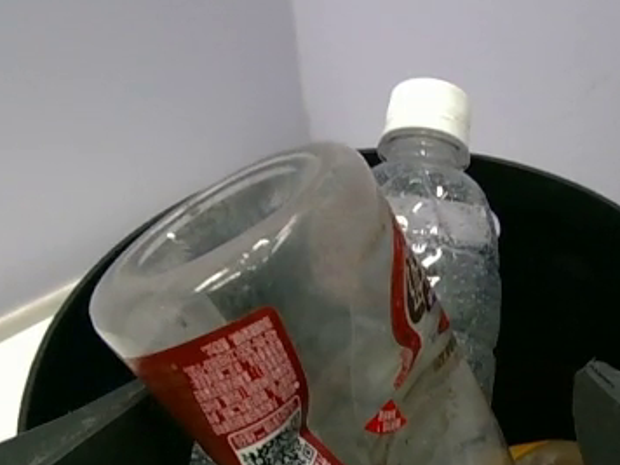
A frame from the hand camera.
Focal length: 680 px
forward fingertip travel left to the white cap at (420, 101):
96 millimetres
